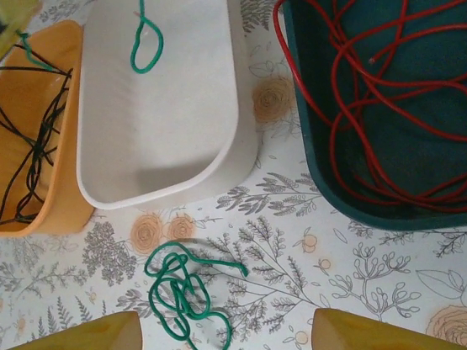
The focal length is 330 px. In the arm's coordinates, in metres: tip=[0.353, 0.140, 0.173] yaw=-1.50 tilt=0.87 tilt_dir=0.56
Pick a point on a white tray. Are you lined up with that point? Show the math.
White tray: at (167, 134)
Spot straight below the gripper: (338, 311)
Offset right in the image ≈ -0.146 m
Offset up in the image ≈ 0.173 m
Image right, in the arm's axes = (cos(yaw), sin(yaw)) = (cos(-1.50), sin(-1.50)) = (0.071, -0.997)
Image up, in the arm's axes = (-sin(yaw), cos(yaw)) = (0.997, 0.071)
Move = offset right × image right + offset up × image up = -0.146 × (0.071, -0.997) + 0.173 × (0.997, 0.071) = (0.162, 0.158) m
New position = tip + move = (0.353, 0.140) + (0.162, 0.158) = (0.515, 0.298) m
Distance to move = √(0.162² + 0.158²) = 0.226 m
Lined up (within 0.02 m)? 0.226 ≥ 0.02, so no
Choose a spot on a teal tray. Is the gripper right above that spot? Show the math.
Teal tray: at (419, 160)
Spot straight below the gripper: (338, 311)
Offset right in the image ≈ 0.065 m
Offset up in the image ≈ 0.095 m
Image right, in the arm's axes = (cos(yaw), sin(yaw)) = (cos(-1.50), sin(-1.50)) = (0.071, -0.997)
Image up, in the arm's axes = (-sin(yaw), cos(yaw)) = (0.997, 0.071)
Move = offset right × image right + offset up × image up = 0.065 × (0.071, -0.997) + 0.095 × (0.997, 0.071) = (0.099, -0.058) m
New position = tip + move = (0.353, 0.140) + (0.099, -0.058) = (0.452, 0.082) m
Distance to move = √(0.099² + (-0.058)²) = 0.115 m
Lined up (within 0.02 m)? 0.115 ≥ 0.02, so no
